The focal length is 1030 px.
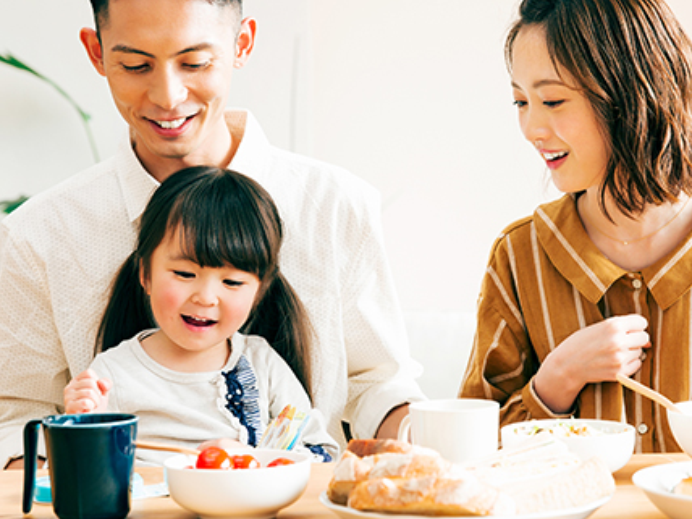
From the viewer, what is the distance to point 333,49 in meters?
4.54

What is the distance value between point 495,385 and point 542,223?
0.26m

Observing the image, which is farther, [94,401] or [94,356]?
[94,356]

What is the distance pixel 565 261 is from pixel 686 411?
1.51 feet

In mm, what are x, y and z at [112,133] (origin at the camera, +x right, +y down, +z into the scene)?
(-970, -524, 4298)

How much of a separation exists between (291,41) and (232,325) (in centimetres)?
292

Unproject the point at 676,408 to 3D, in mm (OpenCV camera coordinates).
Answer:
(356, 160, 1103)

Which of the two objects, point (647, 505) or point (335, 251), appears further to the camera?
point (335, 251)

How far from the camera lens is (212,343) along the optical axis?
1609 mm

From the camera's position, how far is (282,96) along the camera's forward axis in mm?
4328

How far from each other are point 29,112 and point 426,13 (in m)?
1.76

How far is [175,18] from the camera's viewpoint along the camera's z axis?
1631mm

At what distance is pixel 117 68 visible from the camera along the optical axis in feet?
5.44

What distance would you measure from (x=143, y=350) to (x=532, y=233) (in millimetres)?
645

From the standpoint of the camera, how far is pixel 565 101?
150 centimetres

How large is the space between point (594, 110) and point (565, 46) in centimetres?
10

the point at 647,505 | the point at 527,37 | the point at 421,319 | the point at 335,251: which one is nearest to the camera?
the point at 647,505

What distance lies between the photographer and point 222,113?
183 centimetres

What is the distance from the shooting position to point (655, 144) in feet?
4.91

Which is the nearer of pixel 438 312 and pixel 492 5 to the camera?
pixel 438 312

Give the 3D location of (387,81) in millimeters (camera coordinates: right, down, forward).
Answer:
(184, -791, 4569)

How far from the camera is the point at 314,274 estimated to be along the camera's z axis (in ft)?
5.97

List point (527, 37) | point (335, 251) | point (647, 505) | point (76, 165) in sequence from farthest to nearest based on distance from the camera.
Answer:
point (76, 165) > point (335, 251) > point (527, 37) > point (647, 505)
